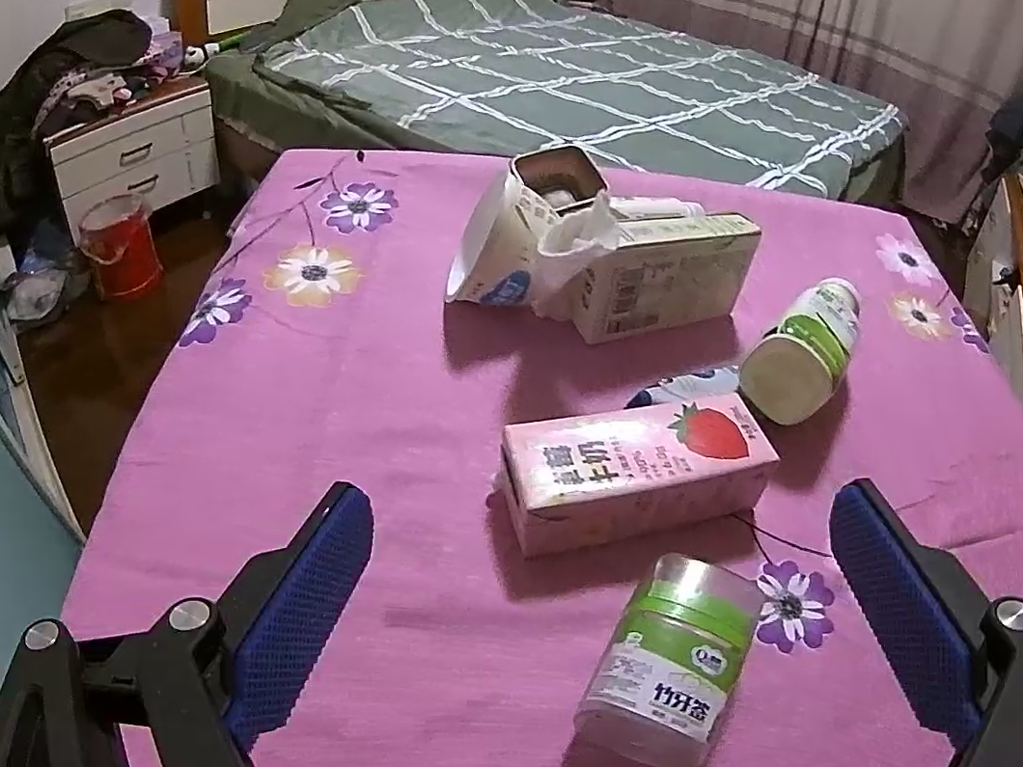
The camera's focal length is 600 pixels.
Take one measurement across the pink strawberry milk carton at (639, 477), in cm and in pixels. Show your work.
Real span ≈ 5.7 cm
Edges: (627, 409), (649, 529)
Span in the image = sqrt((649 - 627)^2 + (529 - 409)^2) = 122 px
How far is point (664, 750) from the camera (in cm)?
16.4
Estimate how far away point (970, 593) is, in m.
0.07
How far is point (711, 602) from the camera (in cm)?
19.2
